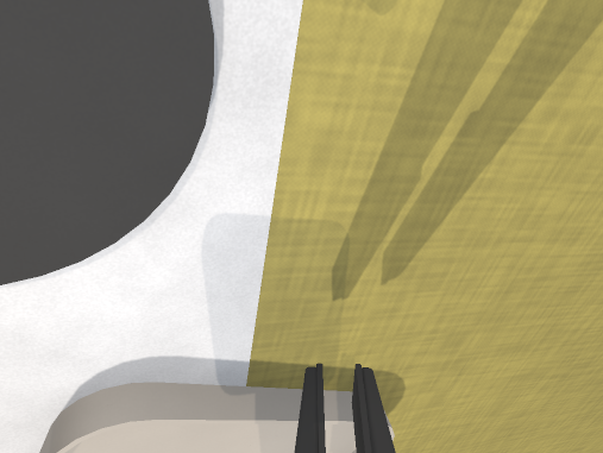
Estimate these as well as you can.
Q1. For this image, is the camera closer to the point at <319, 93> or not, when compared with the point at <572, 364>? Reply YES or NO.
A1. YES.

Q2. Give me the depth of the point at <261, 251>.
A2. 12.5 cm.

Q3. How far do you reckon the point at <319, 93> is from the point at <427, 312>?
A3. 9.8 cm.

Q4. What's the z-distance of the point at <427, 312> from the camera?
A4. 16.8 cm.

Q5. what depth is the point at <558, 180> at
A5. 14.2 cm.

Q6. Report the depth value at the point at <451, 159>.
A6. 12.5 cm.

